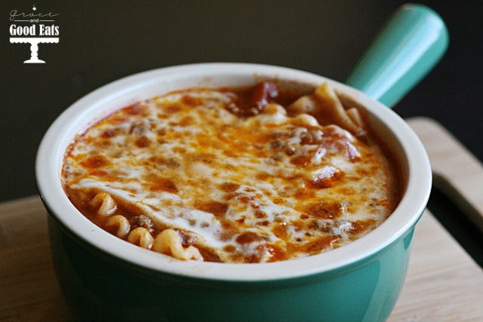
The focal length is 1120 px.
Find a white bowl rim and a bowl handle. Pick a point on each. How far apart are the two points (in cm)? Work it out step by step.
White bowl rim: at (226, 271), depth ≈ 33.0 cm
Bowl handle: at (401, 54), depth ≈ 44.7 cm
Gap in the image plane ≈ 10.1 cm
Depth gap = 44.7 - 33.0 = 11.7 cm
Distance = sqrt(gap in the image plane^2 + depth gap^2) = sqrt(10.1^2 + 11.7^2) = 15.5 cm
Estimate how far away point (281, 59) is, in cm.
64.4
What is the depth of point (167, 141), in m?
0.399
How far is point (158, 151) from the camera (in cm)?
39.2
